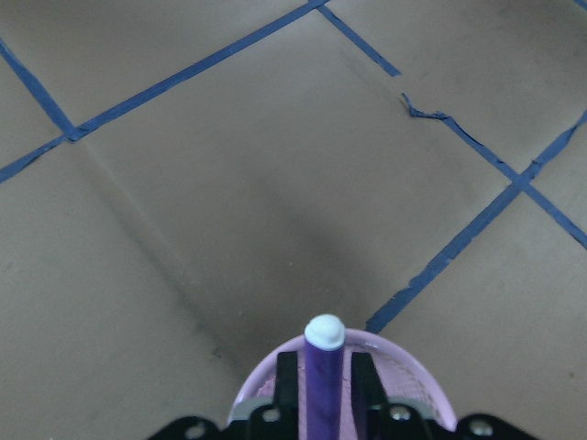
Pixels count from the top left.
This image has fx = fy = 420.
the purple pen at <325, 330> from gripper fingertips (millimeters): 29
